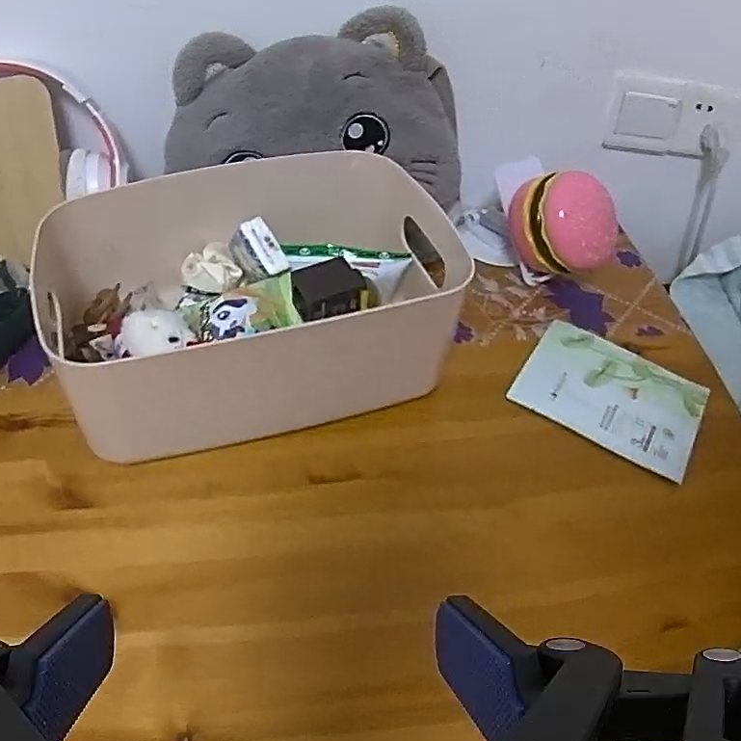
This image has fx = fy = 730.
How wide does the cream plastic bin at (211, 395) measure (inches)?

That'd be about 12.2 inches.

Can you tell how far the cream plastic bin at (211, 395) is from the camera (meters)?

0.455 meters, roughly.

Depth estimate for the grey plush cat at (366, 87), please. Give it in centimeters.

I'd estimate 54.0 centimeters.

